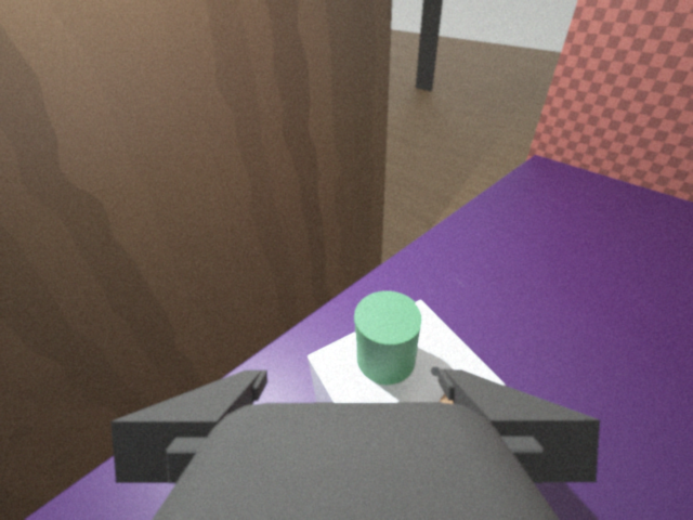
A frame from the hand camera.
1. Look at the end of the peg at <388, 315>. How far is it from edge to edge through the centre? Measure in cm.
4 cm
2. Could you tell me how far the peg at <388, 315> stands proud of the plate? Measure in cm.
4 cm
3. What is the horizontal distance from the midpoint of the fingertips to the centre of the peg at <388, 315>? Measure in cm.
7 cm
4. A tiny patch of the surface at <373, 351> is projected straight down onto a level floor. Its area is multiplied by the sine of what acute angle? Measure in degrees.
0 deg
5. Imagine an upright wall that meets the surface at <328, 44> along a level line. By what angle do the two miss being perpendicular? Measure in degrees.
90 deg
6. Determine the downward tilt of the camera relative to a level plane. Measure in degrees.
41 deg
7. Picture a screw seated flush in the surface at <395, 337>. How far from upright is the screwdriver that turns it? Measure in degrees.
1 deg
